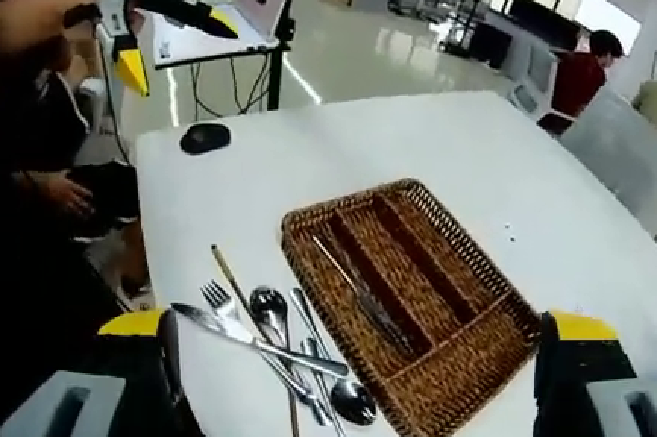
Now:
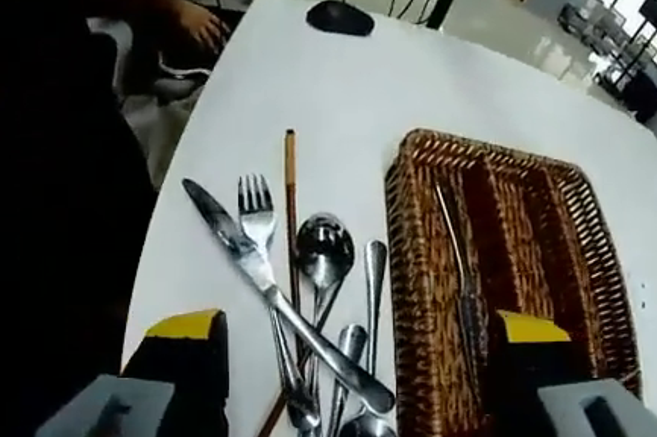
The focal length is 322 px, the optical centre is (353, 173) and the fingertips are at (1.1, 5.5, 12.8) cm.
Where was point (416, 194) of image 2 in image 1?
[302, 254]
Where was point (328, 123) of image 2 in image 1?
[233, 226]
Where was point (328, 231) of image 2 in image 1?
[265, 295]
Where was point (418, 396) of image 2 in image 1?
[356, 358]
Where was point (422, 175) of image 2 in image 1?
[303, 237]
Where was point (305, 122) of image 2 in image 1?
[219, 233]
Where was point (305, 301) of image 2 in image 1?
[273, 338]
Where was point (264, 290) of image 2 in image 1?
[251, 342]
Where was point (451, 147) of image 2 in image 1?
[313, 213]
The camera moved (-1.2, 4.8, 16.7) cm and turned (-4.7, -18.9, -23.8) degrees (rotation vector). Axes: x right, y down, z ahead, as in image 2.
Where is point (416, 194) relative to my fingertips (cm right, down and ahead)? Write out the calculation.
Same point in image 1: (302, 254)
Lens distortion: too large to triangulate
Depth by eye ≈ 23.4 cm
Right of the camera = (x - centre x) * depth / focal length = (416 - 353) * 23.4 / 322 = 4.6 cm
Down from the camera = (y - centre y) * depth / focal length = (194 - 173) * 23.4 / 322 = 1.5 cm
Offset = (right, down, depth) - fingertips = (4.6, 1.5, 23.4) - (1.1, 5.5, 12.8) = (3.5, -4.0, 10.6) cm
Between the fingers? no
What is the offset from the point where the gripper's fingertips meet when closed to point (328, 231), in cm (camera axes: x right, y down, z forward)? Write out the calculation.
Same point in image 1: (265, 295)
Lens distortion: too large to triangulate
Depth by eye ≈ 25.0 cm
Right of the camera = (x - centre x) * depth / focal length = (328 - 353) * 25.0 / 322 = -1.9 cm
Down from the camera = (y - centre y) * depth / focal length = (231 - 173) * 25.0 / 322 = 4.5 cm
Offset = (right, down, depth) - fingertips = (-1.9, 4.5, 25.0) - (1.1, 5.5, 12.8) = (-3.0, -1.0, 12.2) cm
Between the fingers? no
